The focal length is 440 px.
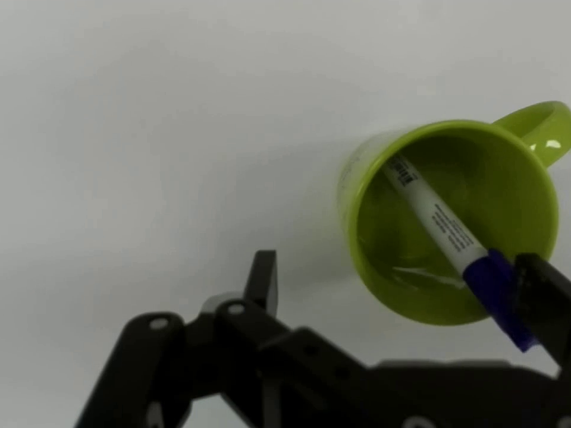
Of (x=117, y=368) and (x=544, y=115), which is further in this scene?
(x=544, y=115)

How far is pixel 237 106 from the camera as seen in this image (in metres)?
0.263

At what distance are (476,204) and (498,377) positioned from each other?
174mm

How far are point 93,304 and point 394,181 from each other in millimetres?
205

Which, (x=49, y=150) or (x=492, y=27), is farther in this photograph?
(x=49, y=150)

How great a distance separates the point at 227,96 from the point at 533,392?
0.223 metres

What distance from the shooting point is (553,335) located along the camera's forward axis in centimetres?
12.7

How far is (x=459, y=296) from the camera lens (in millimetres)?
205

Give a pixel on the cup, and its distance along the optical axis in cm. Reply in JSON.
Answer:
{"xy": [455, 314], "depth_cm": 18.8}

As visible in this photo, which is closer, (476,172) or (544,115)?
(544,115)

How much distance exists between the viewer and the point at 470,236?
194mm

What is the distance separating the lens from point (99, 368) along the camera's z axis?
0.298 meters

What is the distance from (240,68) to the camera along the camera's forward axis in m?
0.259

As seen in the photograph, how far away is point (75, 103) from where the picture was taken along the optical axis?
0.876 feet

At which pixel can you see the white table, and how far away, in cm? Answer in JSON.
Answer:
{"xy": [110, 148], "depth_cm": 27.1}

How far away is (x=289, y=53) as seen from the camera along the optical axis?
256mm

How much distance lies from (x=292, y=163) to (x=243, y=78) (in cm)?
5.7

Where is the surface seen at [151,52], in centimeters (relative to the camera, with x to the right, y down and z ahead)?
(-7.7, -9.4, 26.0)

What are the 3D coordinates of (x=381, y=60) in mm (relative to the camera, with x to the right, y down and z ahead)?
(57, -91, 255)
